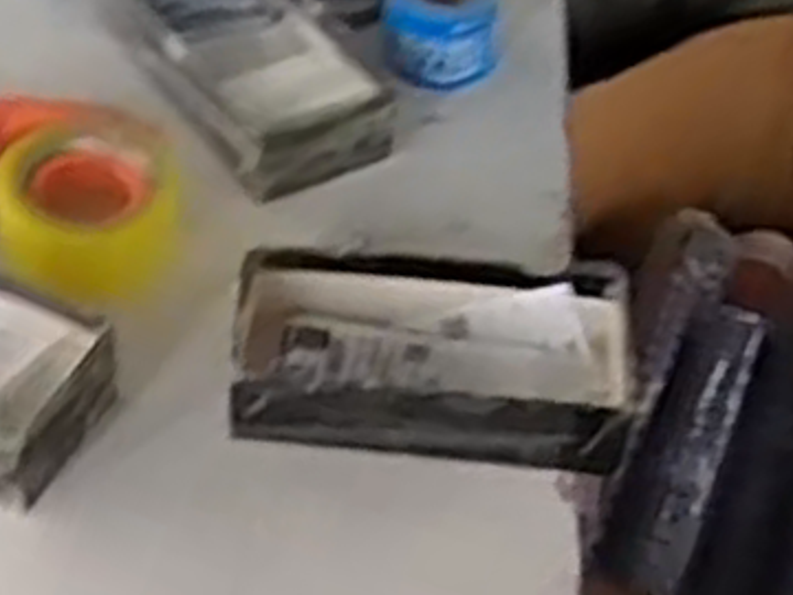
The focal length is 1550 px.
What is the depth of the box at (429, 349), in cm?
86.2
